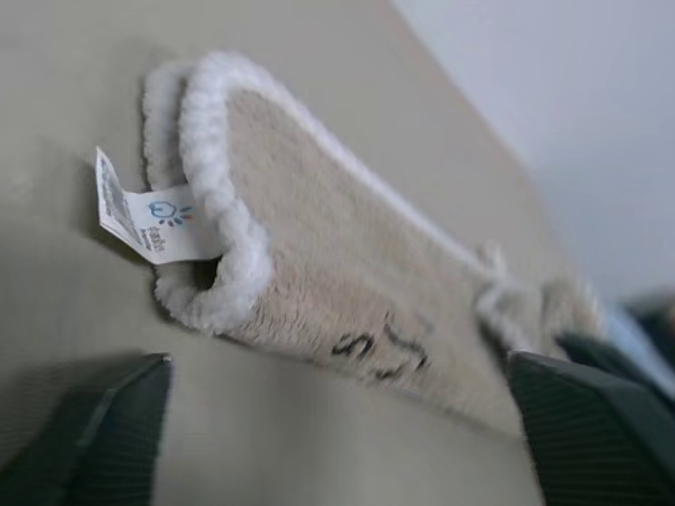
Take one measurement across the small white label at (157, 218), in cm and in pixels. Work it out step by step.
Real size ≈ 2.8 cm
Edges: (99, 194), (222, 246)
Size in pixels = √((222 − 99)² + (246 − 194)²) = 134 px
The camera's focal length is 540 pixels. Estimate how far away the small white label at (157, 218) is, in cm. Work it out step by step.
Depth = focal length × real size / size in pixels = 540 × 2.8 / 134 = 11.3 cm
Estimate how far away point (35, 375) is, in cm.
9.2
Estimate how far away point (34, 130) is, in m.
0.111
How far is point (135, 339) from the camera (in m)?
0.109
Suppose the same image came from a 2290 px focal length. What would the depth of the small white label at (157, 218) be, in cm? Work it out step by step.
Depth = focal length × real size / size in pixels = 2290 × 2.8 / 134 = 47.9 cm
